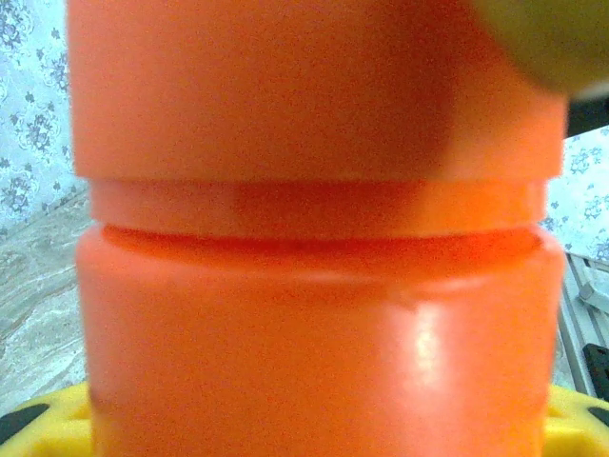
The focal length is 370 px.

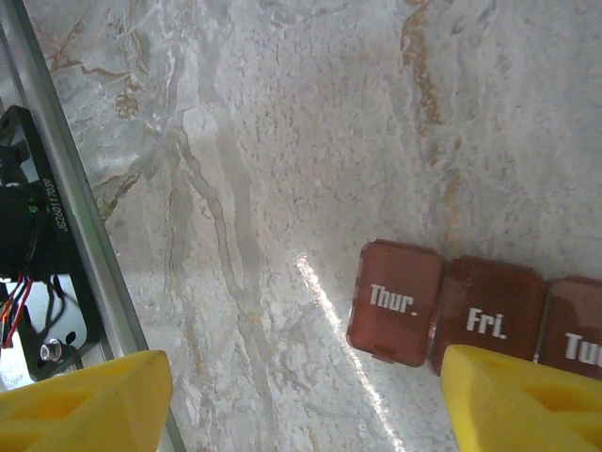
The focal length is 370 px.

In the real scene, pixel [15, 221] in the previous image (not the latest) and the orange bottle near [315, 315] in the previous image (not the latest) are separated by 59.1 centimetres, point to point.
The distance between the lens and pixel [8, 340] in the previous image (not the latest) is 36.5 centimetres.
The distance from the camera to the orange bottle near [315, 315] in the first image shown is 4.3 centimetres.
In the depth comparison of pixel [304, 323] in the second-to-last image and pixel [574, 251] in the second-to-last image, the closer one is pixel [304, 323] in the second-to-last image.
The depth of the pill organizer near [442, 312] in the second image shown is 12.0 centimetres.
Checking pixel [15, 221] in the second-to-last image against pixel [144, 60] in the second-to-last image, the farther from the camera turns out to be pixel [15, 221] in the second-to-last image.
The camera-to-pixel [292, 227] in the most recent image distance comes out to 17.0 centimetres.
